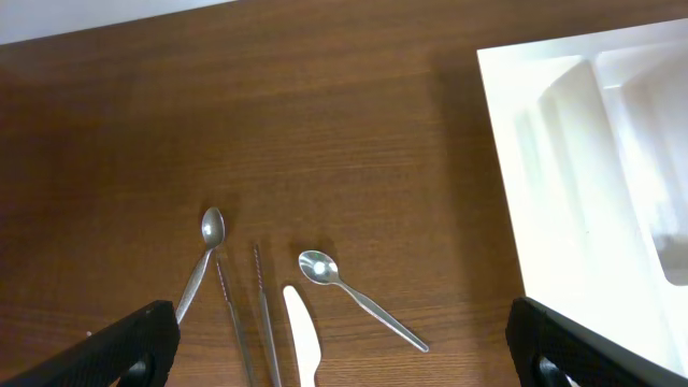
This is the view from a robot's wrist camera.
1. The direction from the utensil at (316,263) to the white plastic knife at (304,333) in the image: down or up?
down
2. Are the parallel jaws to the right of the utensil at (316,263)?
yes
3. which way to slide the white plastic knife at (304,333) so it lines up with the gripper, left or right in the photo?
right
